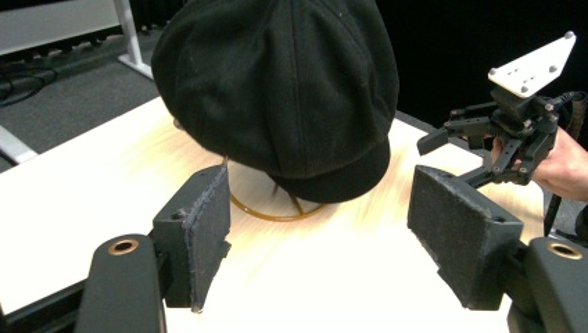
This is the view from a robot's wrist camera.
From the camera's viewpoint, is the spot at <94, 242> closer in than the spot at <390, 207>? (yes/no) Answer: Yes
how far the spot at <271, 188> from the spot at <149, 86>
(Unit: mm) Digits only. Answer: 1504
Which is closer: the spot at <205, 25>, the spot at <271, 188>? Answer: spot at <205, 25>
